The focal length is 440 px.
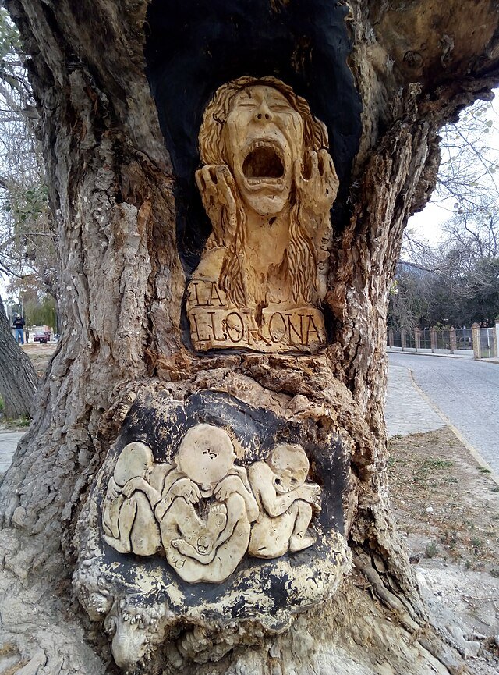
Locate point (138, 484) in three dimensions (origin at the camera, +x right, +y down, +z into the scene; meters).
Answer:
(-0.40, 0.53, 1.57)

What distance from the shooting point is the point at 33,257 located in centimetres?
871

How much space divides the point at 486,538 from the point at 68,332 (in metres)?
3.28

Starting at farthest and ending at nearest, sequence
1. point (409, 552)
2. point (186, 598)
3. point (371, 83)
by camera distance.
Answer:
point (409, 552), point (371, 83), point (186, 598)

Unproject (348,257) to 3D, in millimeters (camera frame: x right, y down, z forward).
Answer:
(493, -398, 2168)

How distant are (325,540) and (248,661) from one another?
18.8 inches

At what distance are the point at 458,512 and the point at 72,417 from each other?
3.41m

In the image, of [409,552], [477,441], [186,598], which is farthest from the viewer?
[477,441]

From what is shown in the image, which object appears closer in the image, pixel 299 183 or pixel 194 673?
pixel 194 673

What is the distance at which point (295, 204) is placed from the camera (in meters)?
2.18

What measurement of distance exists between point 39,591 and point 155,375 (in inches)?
37.2

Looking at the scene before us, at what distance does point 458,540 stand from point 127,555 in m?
2.73

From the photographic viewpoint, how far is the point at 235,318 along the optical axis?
7.13 feet

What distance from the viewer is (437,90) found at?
2.15 m

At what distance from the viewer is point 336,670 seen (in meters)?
1.55

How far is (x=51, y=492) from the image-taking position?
1923 millimetres

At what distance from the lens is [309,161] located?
2.14 m

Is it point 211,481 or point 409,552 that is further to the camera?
point 409,552

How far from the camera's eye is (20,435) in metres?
6.17

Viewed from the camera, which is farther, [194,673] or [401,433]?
[401,433]

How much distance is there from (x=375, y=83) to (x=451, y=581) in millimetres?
2862

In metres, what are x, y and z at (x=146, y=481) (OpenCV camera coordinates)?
(-0.37, 0.52, 1.58)

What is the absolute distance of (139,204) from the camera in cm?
210
